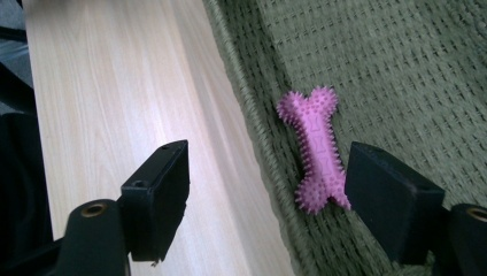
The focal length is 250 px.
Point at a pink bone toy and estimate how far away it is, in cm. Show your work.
Position in the image: (318, 148)
Endpoints: (305, 96), (324, 206)
Size in the image = √((324 − 305)² + (206 − 96)²) = 112 px
Actual size ≈ 10.2 cm
Depth = focal length × actual size / size in the image = 250 × 10.2 / 112 = 22.8 cm
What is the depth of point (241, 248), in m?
0.244
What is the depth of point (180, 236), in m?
0.253
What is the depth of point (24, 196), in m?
0.336
